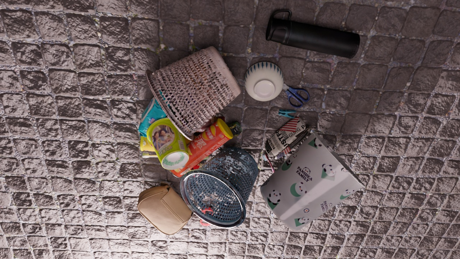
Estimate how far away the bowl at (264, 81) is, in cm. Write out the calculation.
Edges: (264, 61), (264, 101)
Actual size parallel to the image plane: about 11.6 cm
Size in the image = 101 - 61 = 40 px
Focal length: about 330 px
Distance from the camera = focal length * actual size / size in the image = 330 * 11.6 / 40 = 95.7 cm
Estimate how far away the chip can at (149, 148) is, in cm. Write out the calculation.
Edges: (140, 140), (189, 142)
Actual size parallel to the image plane: about 15.9 cm
Size in the image = sqrt((189 - 140)^2 + (142 - 140)^2) = 49 px
Distance from the camera = focal length * actual size / size in the image = 330 * 15.9 / 49 = 107.1 cm
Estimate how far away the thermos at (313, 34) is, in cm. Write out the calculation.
Edges: (268, 22), (359, 47)
Actual size parallel to the image plane: about 25.4 cm
Size in the image = sqrt((359 - 268)^2 + (47 - 22)^2) = 94 px
Distance from the camera = focal length * actual size / size in the image = 330 * 25.4 / 94 = 89.2 cm
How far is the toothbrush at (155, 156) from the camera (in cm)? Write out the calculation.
Edges: (141, 156), (206, 157)
Actual size parallel to the image plane: about 21.3 cm
Size in the image = sqrt((206 - 141)^2 + (157 - 156)^2) = 65 px
Distance from the camera = focal length * actual size / size in the image = 330 * 21.3 / 65 = 108.1 cm
